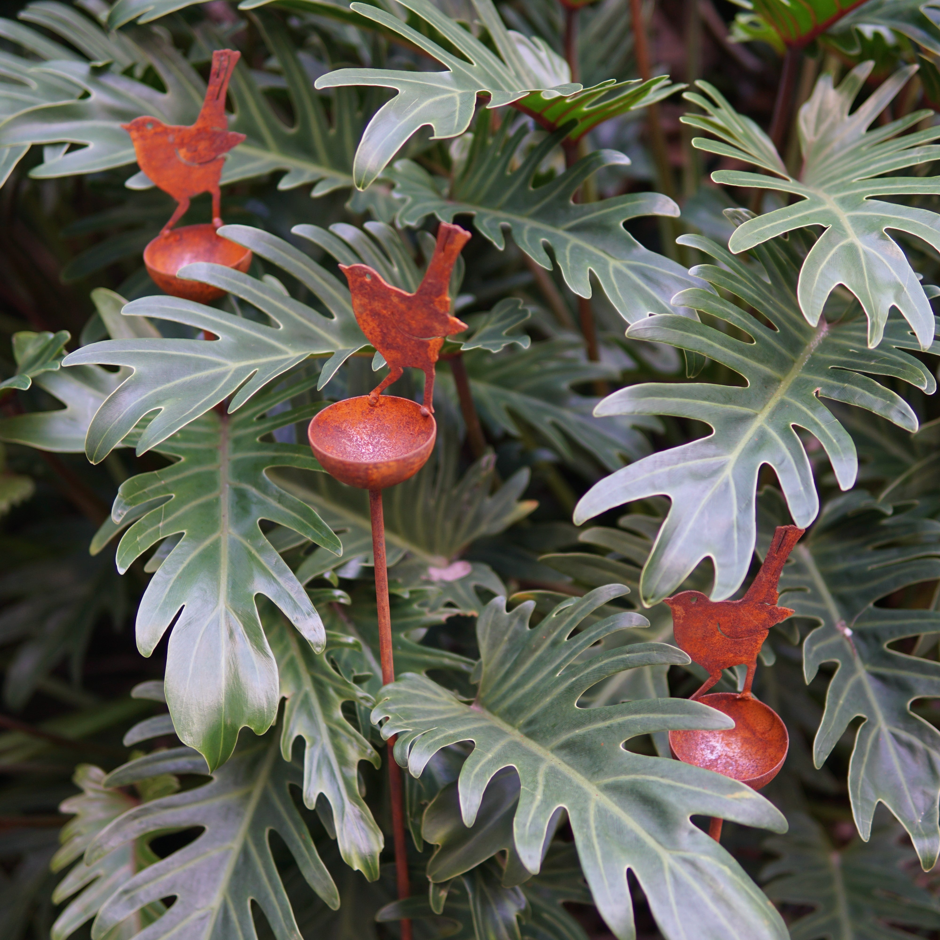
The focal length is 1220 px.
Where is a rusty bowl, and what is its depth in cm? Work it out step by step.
Position in the image: (372, 440)
Opposite edges: (310, 443), (436, 435)
Apparent span = √((436 − 310)² + (443 − 435)²) = 126 px
Real span ≈ 8.2 cm
Distance from the camera = focal length × real span ÷ apparent span = 1220 × 8.2 ÷ 126 = 79.4 cm
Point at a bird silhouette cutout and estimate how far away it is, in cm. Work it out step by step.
Position in the image: (409, 314)
Opposite edges: (375, 404), (443, 222)
Apparent span = √((443 − 375)² + (404 − 222)²) = 194 px
Real span ≈ 12.3 cm
Distance from the camera = focal length × real span ÷ apparent span = 1220 × 12.3 ÷ 194 = 77.4 cm
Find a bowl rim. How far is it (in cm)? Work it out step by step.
Position in the image: (383, 459)
Opposite edges: (307, 435), (435, 430)
Apparent span = √((435 − 307)² + (435 − 430)²) = 128 px
Real span ≈ 8.3 cm
Distance from the camera = focal length × real span ÷ apparent span = 1220 × 8.3 ÷ 128 = 79.1 cm
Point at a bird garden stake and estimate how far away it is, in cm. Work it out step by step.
Position in the image: (728, 650)
Opposite edges: (716, 839), (778, 526)
Apparent span = √((778 − 716)² + (839 − 526)²) = 319 px
Real span ≈ 21.1 cm
Distance from the camera = focal length × real span ÷ apparent span = 1220 × 21.1 ÷ 319 = 80.7 cm
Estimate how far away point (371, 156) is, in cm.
82.5
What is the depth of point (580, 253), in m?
0.992
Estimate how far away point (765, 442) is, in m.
0.816
